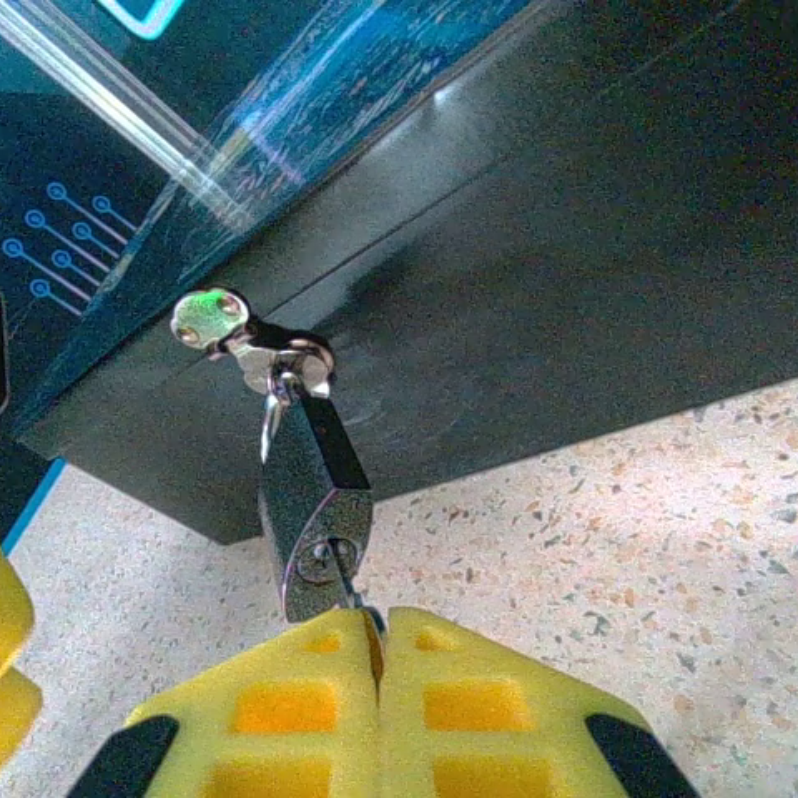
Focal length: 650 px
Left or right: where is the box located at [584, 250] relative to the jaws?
Right
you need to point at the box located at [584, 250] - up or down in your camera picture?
Up
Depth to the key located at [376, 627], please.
Around 3.3 inches
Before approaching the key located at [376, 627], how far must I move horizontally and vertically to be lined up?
0.0 inches left / 0.4 inches up
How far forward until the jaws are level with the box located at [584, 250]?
Around 1.6 inches
